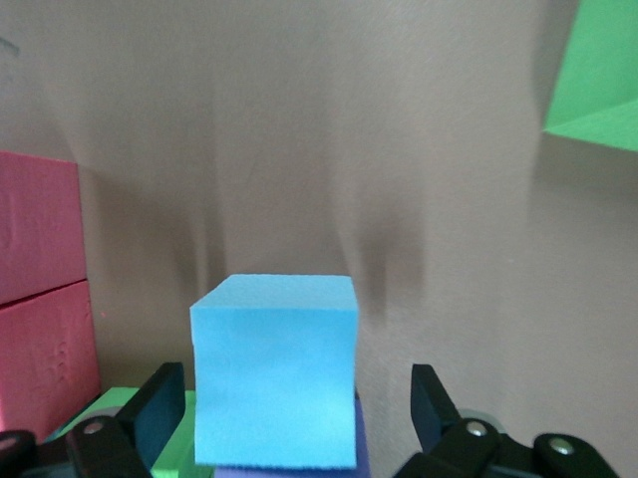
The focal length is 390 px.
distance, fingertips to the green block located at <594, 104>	0.17 meters.
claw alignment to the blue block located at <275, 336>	Left 0.00 meters, then up 0.04 meters.
